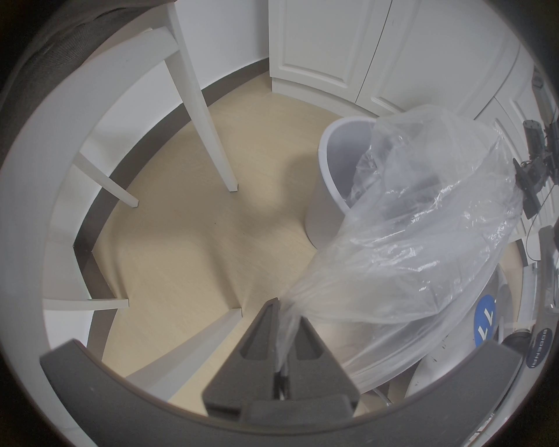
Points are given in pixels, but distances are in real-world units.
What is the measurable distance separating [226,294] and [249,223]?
0.187 meters

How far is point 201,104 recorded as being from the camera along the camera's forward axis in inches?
7.02

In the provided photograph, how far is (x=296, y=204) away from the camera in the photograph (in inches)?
16.13

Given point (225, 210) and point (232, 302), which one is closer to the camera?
point (232, 302)

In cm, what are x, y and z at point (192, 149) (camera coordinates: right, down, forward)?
(-32.1, -27.6, 47.1)

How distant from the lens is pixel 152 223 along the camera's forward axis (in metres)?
0.382

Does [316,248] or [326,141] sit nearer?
[326,141]

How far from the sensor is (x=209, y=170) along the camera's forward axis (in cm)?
44.1

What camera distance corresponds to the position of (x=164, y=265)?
1.137ft

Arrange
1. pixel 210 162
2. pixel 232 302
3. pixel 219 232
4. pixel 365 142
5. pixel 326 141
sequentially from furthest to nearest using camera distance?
pixel 210 162 > pixel 219 232 > pixel 232 302 > pixel 365 142 > pixel 326 141

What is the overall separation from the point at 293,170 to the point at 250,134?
0.224 m

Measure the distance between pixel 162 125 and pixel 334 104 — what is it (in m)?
0.708

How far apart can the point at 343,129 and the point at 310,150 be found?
29.1cm

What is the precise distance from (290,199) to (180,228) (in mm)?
324

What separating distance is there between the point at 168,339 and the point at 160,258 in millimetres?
230

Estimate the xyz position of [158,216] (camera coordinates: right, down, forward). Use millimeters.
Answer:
(-374, -24, 389)

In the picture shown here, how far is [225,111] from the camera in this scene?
54.5 cm

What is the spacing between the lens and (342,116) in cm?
54.5

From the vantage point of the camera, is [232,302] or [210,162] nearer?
[232,302]

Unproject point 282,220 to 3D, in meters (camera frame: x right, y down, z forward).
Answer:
(0.009, -0.011, 0.395)

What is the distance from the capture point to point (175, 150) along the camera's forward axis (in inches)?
18.62

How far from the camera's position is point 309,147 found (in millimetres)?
478

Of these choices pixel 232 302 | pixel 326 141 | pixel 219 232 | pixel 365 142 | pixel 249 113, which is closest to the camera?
pixel 326 141
